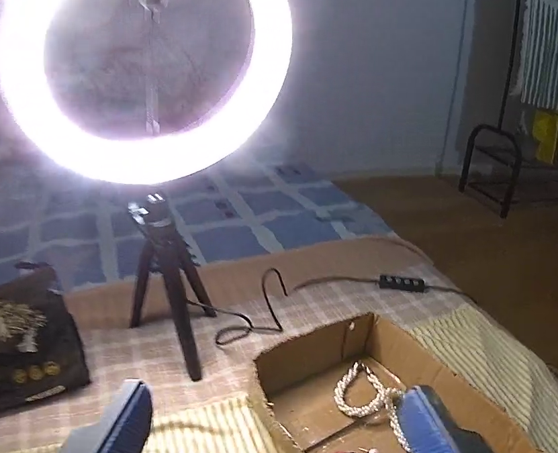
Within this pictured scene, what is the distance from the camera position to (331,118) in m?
1.90

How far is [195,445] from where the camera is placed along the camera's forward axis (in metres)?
0.35

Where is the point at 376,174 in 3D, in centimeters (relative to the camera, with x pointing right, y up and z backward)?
(50.9, 27.9, -213.4)

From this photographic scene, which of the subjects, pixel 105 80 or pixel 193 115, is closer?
pixel 105 80

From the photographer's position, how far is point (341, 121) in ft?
6.32

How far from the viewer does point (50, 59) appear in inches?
11.38

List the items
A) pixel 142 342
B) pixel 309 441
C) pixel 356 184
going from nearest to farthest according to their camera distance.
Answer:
1. pixel 309 441
2. pixel 142 342
3. pixel 356 184

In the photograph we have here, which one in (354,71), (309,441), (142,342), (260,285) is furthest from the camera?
(354,71)

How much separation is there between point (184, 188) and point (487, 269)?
1071 mm

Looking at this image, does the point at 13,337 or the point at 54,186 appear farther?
the point at 54,186

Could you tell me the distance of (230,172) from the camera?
1.09 metres

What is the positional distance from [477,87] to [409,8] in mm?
648

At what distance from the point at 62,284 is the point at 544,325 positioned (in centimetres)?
128.7

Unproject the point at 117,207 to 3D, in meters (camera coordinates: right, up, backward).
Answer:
(-0.353, 0.048, -0.867)

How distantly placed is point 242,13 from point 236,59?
0.04 m

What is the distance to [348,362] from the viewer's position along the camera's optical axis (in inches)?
17.92

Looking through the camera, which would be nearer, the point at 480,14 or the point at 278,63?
the point at 278,63

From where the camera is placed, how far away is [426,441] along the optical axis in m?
0.09

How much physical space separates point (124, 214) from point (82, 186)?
234mm

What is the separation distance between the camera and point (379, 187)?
2.00 m

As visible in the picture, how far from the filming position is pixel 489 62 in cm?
203.9

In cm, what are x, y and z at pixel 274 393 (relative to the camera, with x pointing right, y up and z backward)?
(-0.4, -17.4, -40.8)

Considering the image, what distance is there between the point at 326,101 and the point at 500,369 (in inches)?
62.76
